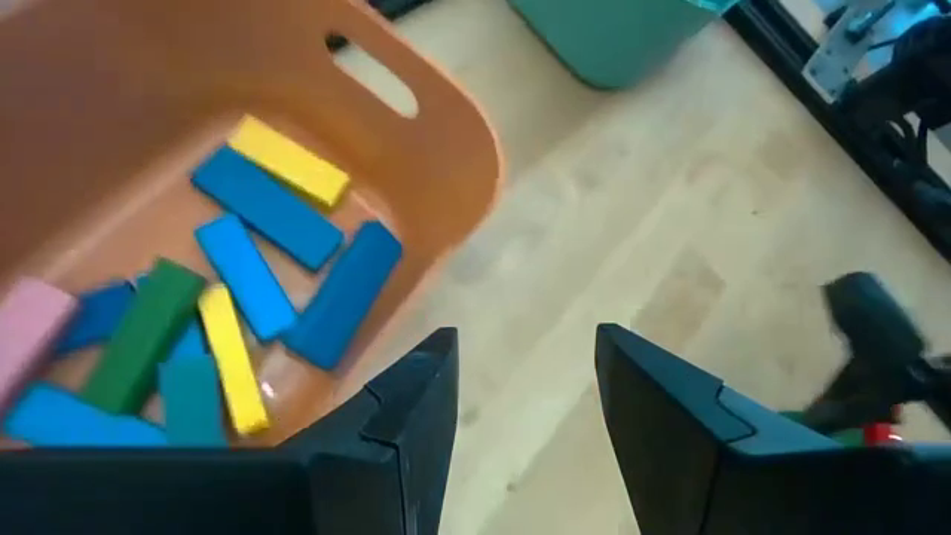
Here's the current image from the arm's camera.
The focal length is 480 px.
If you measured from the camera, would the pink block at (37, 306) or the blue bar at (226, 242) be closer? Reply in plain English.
Measured from the camera, the closer of the pink block at (37, 306) and the blue bar at (226, 242) is the pink block.
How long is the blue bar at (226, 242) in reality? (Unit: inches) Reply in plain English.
Judging from the image, the blue bar at (226, 242) is about 2.9 in long.
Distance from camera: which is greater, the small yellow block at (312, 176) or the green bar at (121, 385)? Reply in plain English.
Of the two, the small yellow block at (312, 176) and the green bar at (121, 385), the farther is the small yellow block.
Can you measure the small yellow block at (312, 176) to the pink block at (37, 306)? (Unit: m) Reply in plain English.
Taking depth into account, the small yellow block at (312, 176) and the pink block at (37, 306) are 0.148 m apart.
